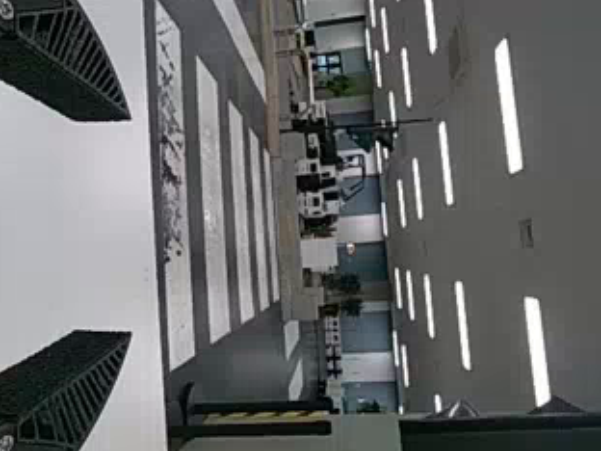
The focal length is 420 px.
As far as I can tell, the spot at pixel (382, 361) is 12.67 m from the camera.
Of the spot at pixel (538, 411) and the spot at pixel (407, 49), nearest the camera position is the spot at pixel (538, 411).
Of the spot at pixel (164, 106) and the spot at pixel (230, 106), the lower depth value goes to the spot at pixel (164, 106).
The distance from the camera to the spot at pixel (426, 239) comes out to 8.28 m.
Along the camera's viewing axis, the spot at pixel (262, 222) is 5.42 m out.
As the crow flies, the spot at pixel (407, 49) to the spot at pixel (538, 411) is 8.08 m.
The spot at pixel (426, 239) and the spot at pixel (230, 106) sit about 5.38 m from each other.
